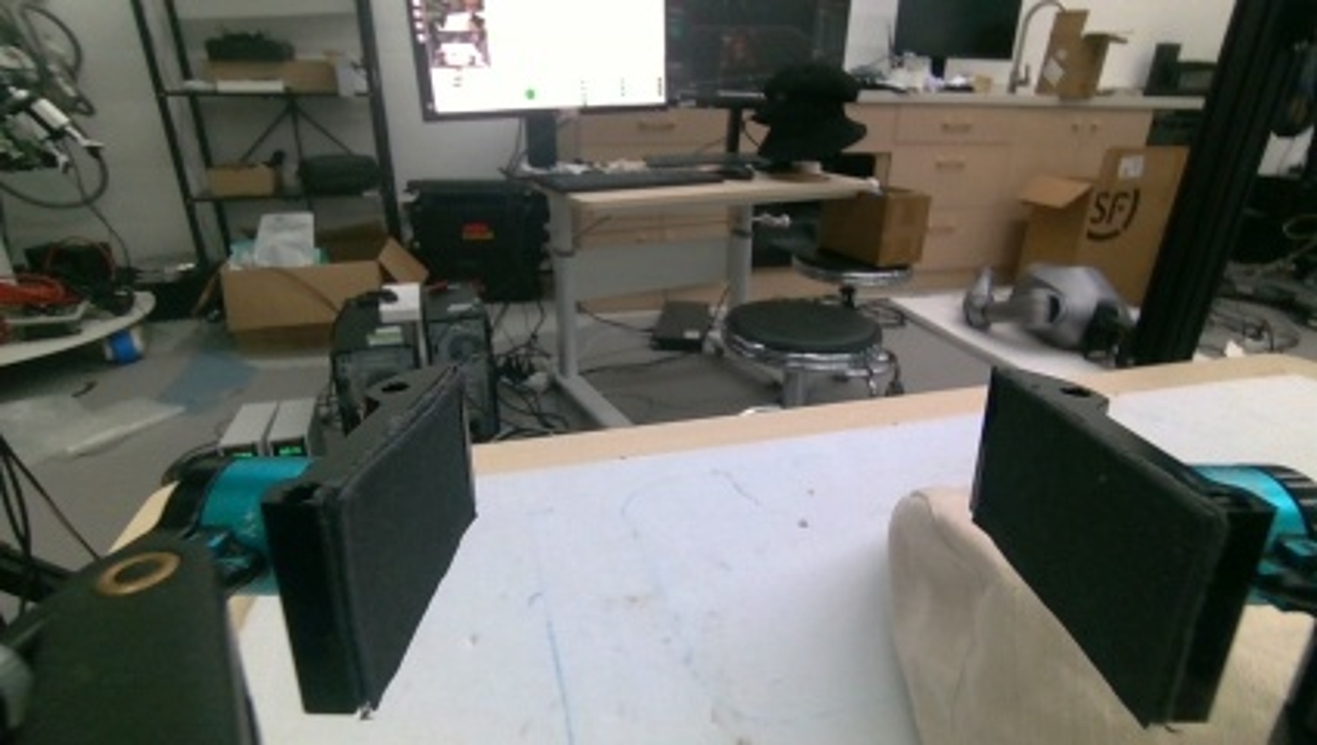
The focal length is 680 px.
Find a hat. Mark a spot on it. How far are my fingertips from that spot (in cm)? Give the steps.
Where the fingertips would meet: at (716, 416), depth ≈ 11.4 cm
Hat: at (812, 88), depth ≈ 160.0 cm
Forward = object depth - fingertip depth = 160.0 - 11.4 = 148.6 cm
Right of the fingertips ≈ 35.5 cm
Down from the fingertips ≈ -68.3 cm
Straight-line distance = √(forward² + right² + down²) = √(148.6² + 35.5² + (-68.3)²) = 167.4 cm
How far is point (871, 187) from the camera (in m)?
1.70
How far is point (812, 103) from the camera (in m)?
1.63
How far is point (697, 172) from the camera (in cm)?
171.1
